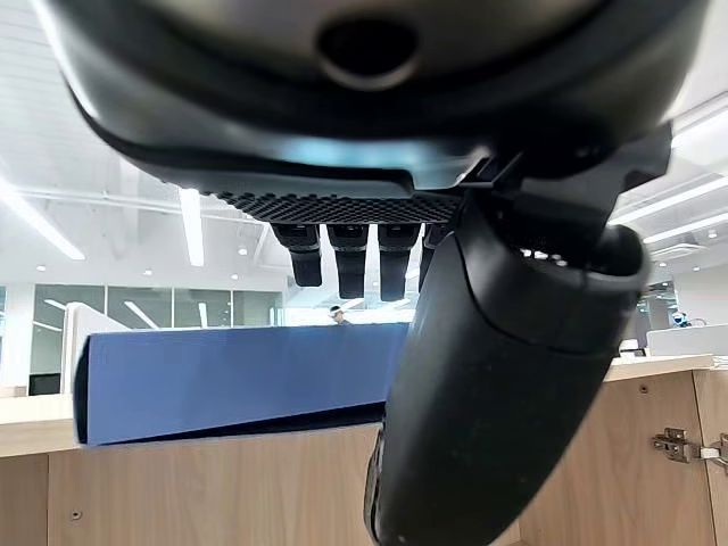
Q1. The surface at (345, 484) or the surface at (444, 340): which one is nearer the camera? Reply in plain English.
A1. The surface at (444, 340) sits closer.

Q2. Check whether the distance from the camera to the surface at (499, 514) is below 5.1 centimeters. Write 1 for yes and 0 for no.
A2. 0

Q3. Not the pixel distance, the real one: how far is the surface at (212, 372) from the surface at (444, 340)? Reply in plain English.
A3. roughly 10.8 centimeters

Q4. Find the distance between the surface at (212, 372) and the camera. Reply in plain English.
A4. The depth is 13.7 centimeters.

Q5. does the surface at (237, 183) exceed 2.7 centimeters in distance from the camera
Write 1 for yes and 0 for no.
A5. 1

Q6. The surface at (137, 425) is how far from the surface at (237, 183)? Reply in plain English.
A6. 10.5 centimeters or so.

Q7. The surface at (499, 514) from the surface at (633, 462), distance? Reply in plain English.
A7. Roughly 61.0 centimeters.

